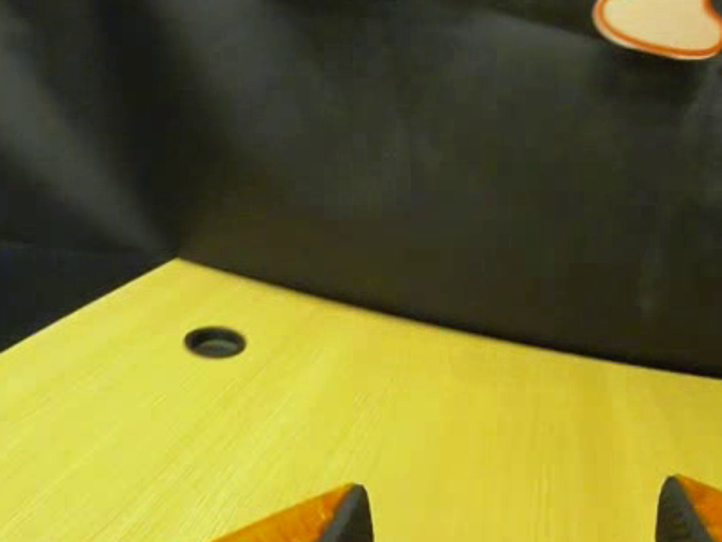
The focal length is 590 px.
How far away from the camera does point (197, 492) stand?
30.5cm

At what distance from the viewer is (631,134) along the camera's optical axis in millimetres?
433

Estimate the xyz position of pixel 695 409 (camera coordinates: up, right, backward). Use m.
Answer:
(-0.153, 0.300, -0.454)

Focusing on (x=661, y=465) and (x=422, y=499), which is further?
(x=661, y=465)

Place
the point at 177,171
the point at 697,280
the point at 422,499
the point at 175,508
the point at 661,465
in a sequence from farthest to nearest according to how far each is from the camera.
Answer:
the point at 177,171
the point at 697,280
the point at 661,465
the point at 422,499
the point at 175,508

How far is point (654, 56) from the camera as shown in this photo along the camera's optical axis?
0.405 metres

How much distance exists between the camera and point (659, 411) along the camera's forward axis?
0.450 m

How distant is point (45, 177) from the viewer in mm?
526

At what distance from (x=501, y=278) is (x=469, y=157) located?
127mm

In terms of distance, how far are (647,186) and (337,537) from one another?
1.438 ft

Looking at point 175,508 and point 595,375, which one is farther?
point 595,375

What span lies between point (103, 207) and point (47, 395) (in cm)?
25.5

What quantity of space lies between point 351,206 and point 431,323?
0.487ft

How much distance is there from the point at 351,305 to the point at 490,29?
0.314m

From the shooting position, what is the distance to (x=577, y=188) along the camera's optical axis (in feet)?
1.510

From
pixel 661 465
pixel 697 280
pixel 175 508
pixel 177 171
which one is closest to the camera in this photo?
pixel 175 508

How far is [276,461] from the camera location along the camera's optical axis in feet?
1.132

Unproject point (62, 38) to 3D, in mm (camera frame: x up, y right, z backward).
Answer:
(252, -327, -492)

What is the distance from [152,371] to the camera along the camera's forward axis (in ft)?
1.336

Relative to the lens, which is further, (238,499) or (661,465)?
(661,465)

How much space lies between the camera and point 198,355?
1.447 ft

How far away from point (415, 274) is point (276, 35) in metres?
0.274

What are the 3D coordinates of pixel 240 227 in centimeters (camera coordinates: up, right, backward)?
(4.4, -11.5, -53.6)
